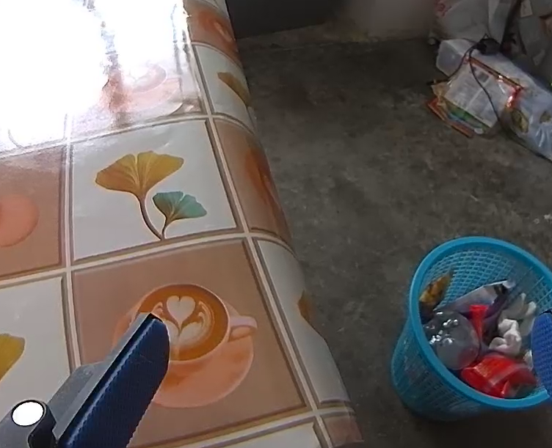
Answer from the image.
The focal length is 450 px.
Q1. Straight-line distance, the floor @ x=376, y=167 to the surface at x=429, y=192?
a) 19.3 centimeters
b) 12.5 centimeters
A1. b) 12.5 centimeters

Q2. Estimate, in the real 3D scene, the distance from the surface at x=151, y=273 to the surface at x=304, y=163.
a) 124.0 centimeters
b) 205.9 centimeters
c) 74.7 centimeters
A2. c) 74.7 centimeters

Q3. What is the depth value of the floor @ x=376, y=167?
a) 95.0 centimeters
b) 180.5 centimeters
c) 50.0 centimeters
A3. a) 95.0 centimeters

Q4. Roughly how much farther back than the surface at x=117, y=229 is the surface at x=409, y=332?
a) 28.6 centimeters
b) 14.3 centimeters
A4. a) 28.6 centimeters

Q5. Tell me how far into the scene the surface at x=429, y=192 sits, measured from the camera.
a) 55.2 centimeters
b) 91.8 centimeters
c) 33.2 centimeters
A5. b) 91.8 centimeters

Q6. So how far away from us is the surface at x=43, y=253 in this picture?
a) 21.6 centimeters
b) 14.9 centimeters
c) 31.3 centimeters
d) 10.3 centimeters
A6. a) 21.6 centimeters

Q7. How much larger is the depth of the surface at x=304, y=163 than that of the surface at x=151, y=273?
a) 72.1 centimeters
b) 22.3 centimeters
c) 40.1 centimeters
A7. a) 72.1 centimeters

